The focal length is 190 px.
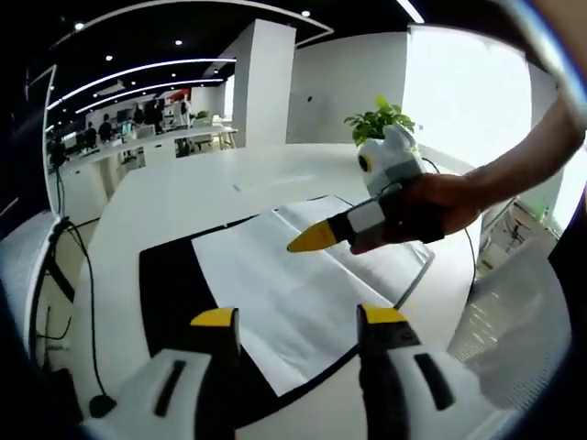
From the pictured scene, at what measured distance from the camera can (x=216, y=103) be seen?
5.67 metres

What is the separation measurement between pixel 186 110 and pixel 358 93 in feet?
11.77

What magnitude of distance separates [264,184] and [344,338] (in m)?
0.47

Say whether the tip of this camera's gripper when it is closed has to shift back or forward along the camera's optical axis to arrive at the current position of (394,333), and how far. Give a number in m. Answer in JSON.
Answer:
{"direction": "back", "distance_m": 0.041}

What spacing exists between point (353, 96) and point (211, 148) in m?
3.09

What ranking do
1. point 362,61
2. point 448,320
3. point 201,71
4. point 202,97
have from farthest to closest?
1. point 202,97
2. point 201,71
3. point 362,61
4. point 448,320

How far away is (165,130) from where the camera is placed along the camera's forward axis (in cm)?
329.3

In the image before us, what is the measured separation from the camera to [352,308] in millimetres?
220

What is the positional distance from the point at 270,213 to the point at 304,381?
319 mm

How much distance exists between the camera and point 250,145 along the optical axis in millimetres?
2746

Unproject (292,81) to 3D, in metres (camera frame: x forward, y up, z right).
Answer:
(3.235, 2.848, -0.107)

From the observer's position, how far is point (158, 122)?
3057mm

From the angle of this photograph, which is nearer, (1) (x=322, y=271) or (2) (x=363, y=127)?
(1) (x=322, y=271)

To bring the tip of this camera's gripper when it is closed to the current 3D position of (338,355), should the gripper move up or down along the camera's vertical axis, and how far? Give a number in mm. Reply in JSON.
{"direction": "down", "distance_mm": 88}

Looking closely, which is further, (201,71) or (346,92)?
(201,71)

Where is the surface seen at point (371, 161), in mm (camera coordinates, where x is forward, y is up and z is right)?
(207, 67, 86)

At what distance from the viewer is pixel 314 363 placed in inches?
6.28

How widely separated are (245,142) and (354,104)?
5.806 ft

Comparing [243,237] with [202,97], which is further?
[202,97]

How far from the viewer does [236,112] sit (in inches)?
103.68

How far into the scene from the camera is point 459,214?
162 mm

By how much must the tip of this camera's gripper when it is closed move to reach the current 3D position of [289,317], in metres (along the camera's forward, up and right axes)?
(0.094, -0.058, -0.013)

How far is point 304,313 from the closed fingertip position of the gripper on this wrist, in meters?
0.11

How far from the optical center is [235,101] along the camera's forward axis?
8.487ft

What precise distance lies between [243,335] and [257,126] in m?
2.96

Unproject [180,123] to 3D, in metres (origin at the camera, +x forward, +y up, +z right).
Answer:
(3.351, 2.156, -2.618)

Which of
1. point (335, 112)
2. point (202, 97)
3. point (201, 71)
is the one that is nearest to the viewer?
point (335, 112)
